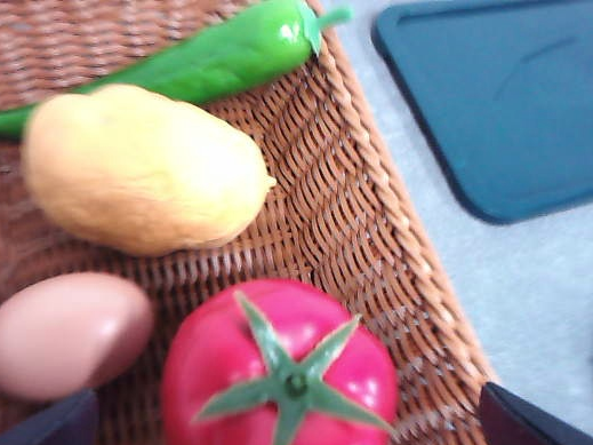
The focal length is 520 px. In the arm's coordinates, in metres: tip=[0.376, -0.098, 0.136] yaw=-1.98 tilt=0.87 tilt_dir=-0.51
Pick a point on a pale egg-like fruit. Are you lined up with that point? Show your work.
Pale egg-like fruit: at (62, 333)
Where the gripper would land, going straight down: (283, 426)
Error right in the image ≈ -0.075 m
Error up in the image ≈ 0.037 m
Image right, in the arm's axes = (cos(yaw), sin(yaw)) = (cos(-1.98), sin(-1.98)) = (-0.398, -0.917)
Image up, in the arm's axes = (-sin(yaw), cos(yaw)) = (0.917, -0.398)
Move = error right · image right + error up · image up = -0.075 · (-0.398, -0.917) + 0.037 · (0.917, -0.398) = (0.064, 0.054) m
New position = tip + move = (0.376, -0.098) + (0.064, 0.054) = (0.440, -0.044) m
Length of the move = √(0.064² + 0.054²) = 0.084 m
Lined up (within 0.02 m)? 0.084 ≥ 0.02, so no
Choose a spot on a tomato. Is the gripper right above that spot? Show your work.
Tomato: at (279, 403)
Where the gripper would land, going straight down: (283, 426)
Error right in the image ≈ -0.002 m
Error up in the image ≈ 0.007 m
Image right, in the arm's axes = (cos(yaw), sin(yaw)) = (cos(-1.98), sin(-1.98)) = (-0.398, -0.917)
Image up, in the arm's axes = (-sin(yaw), cos(yaw)) = (0.917, -0.398)
Move = error right · image right + error up · image up = -0.002 · (-0.398, -0.917) + 0.007 · (0.917, -0.398) = (0.007, -0.001) m
New position = tip + move = (0.376, -0.098) + (0.007, -0.001) = (0.383, -0.099) m
Length of the move = √(0.007² + (-0.001)²) = 0.007 m
Lined up (within 0.02 m)? 0.007 < 0.02, so yes
